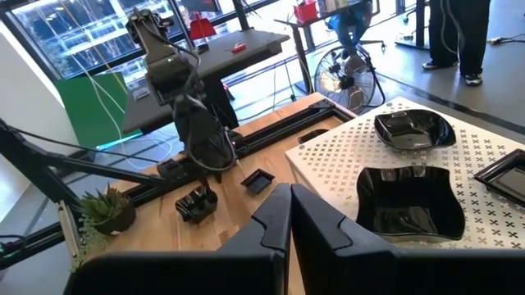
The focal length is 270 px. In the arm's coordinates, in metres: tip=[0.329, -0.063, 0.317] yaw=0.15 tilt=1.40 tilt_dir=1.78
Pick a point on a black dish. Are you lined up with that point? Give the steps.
Black dish: at (411, 210)
Going straight down, the gripper lands: below the image
Gap right in the image: about 0.091 m
Gap up in the image: about 0.122 m
Image right, in the arm's axes = (cos(yaw), sin(yaw)) = (cos(0.15), sin(0.15)) = (0.989, 0.149)
Image up, in the arm's axes = (-sin(yaw), cos(yaw)) = (-0.149, 0.989)
Move = gap right * image right + gap up * image up = 0.091 * (0.989, 0.149) + 0.122 * (-0.149, 0.989) = (0.072, 0.134) m
New position = tip + move = (0.329, -0.063) + (0.072, 0.134) = (0.401, 0.071) m
Length of the move = sqrt(0.072^2 + 0.134^2) = 0.152 m
Lined up (within 0.02 m)? 0.152 >= 0.02, so no
